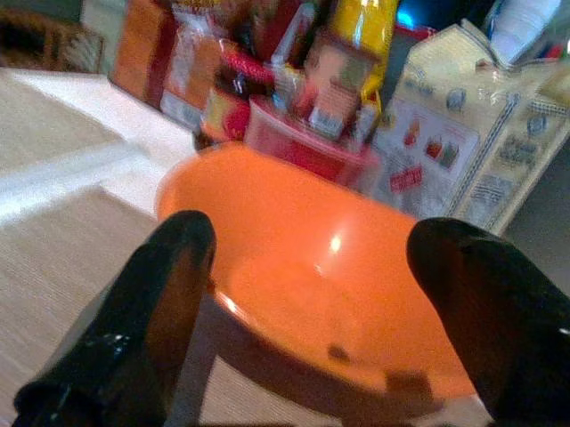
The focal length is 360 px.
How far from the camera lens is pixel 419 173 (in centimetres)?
32.6

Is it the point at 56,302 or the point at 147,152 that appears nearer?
the point at 56,302

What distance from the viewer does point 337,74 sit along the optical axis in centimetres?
30.4

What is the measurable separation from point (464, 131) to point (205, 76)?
0.283 m

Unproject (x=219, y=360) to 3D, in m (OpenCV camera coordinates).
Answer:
(-0.030, 0.070, 0.163)

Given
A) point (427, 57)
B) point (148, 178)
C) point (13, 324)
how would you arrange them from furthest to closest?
1. point (427, 57)
2. point (148, 178)
3. point (13, 324)

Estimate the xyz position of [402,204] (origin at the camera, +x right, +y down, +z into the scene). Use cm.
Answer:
(11.0, -0.4, 34.1)

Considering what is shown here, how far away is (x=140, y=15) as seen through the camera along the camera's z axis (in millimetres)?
429

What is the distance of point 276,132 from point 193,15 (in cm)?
22.2

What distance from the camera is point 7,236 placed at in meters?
0.176

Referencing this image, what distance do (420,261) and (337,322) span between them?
4.63 inches

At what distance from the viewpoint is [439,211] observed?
12.10 inches

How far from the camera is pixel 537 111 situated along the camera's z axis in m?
0.268

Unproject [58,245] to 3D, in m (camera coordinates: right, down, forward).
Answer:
(-0.118, 0.020, 0.185)

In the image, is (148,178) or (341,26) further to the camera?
(341,26)

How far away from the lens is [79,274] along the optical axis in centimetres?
17.3

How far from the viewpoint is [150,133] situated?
38.5 centimetres

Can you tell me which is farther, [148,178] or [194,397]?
[148,178]

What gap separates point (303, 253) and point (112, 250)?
0.392ft

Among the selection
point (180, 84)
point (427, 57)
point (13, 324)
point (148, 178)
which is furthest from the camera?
point (180, 84)

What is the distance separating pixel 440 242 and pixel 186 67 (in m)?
0.406

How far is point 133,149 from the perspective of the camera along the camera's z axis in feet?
1.085

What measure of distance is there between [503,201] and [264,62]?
0.908 ft
